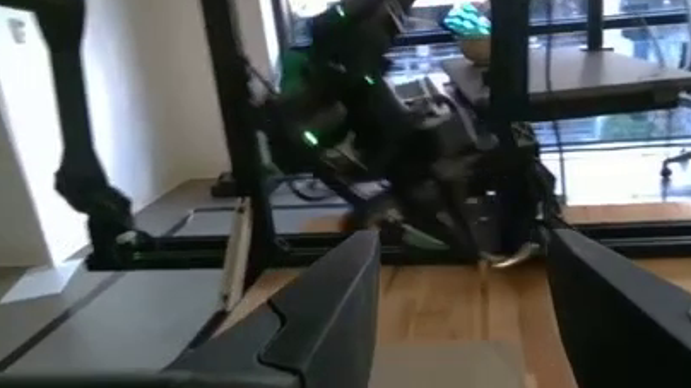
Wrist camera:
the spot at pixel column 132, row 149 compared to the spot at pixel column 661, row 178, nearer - The spot at pixel column 661, row 178.
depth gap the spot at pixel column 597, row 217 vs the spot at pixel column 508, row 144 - 12.0cm.
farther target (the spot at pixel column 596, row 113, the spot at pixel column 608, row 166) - The spot at pixel column 608, row 166.
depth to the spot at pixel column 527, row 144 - 65.6cm.
